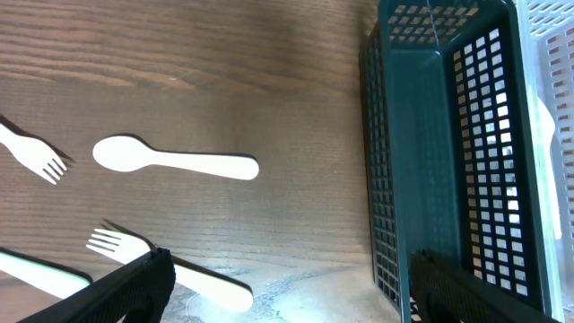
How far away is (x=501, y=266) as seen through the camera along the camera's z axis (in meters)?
0.273

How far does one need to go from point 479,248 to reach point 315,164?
188mm

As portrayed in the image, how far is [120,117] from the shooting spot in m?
0.288

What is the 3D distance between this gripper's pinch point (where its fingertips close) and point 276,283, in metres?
0.218

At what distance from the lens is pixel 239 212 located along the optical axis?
295mm

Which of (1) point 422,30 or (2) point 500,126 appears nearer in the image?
(2) point 500,126

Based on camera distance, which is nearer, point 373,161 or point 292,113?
point 373,161

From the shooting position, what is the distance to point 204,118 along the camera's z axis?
298mm

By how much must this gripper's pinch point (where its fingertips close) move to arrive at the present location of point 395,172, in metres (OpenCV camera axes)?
(0.085, -0.025, 0.133)

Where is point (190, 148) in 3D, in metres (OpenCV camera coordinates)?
(-0.100, -0.013, 0.294)

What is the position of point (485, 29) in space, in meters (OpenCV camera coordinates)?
(0.189, -0.128, 0.277)

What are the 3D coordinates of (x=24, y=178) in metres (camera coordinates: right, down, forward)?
(-0.249, 0.016, 0.271)

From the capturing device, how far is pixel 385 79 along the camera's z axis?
0.775 ft

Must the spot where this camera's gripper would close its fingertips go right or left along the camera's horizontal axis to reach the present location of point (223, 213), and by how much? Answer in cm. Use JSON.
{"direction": "left", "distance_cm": 6.5}

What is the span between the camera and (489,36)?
275 millimetres

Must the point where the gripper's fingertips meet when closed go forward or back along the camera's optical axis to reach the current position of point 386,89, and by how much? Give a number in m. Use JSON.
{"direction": "forward", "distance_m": 0.140}

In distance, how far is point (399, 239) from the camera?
222 mm

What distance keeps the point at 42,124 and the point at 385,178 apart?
1.071ft

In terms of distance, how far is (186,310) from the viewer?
280mm

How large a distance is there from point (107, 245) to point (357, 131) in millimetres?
276

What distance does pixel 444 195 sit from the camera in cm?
32.1

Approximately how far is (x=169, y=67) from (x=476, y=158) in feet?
1.078

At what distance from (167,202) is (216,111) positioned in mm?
103

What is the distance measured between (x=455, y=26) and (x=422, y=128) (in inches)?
4.21
